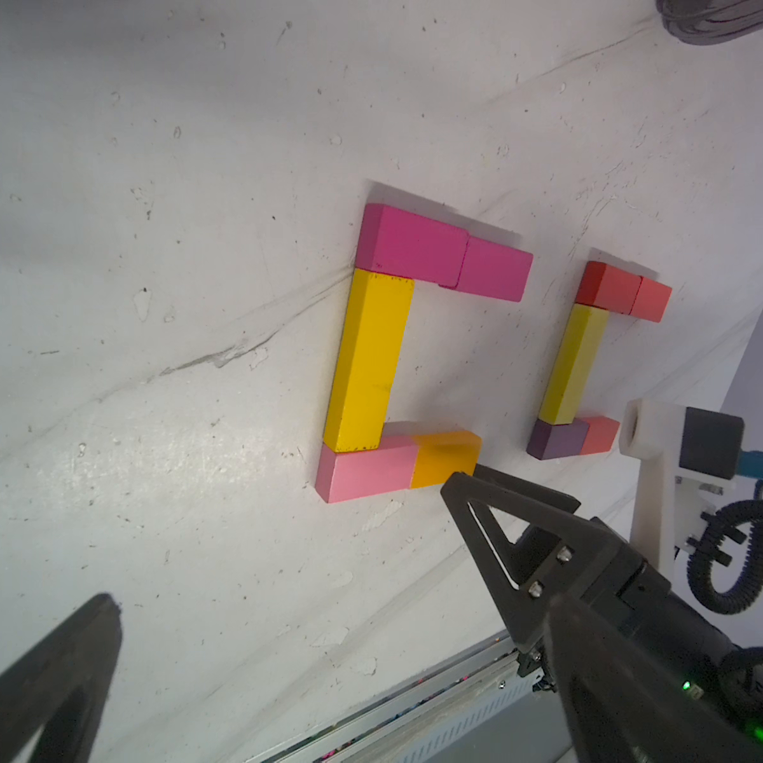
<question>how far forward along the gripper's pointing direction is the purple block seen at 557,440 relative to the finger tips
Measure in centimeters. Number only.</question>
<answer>22.3</answer>
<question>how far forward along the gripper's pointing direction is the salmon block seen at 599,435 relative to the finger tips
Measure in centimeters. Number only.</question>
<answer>25.5</answer>
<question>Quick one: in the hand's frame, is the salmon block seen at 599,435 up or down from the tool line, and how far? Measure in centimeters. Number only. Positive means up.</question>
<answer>-12.8</answer>
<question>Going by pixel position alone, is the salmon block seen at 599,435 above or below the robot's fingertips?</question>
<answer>Above.</answer>
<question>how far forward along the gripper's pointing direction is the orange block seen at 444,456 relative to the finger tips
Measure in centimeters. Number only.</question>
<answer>15.8</answer>
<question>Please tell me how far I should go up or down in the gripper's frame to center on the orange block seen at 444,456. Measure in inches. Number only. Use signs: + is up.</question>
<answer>-3.0</answer>
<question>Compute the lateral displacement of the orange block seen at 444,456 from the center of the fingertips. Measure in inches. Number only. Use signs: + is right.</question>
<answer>2.7</answer>
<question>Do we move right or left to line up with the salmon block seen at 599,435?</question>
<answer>right</answer>
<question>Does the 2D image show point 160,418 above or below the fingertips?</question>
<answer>Above.</answer>
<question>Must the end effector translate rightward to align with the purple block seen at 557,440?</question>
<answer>Yes.</answer>
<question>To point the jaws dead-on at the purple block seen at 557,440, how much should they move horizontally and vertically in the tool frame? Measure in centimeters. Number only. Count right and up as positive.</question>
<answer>[17.7, -11.0]</answer>
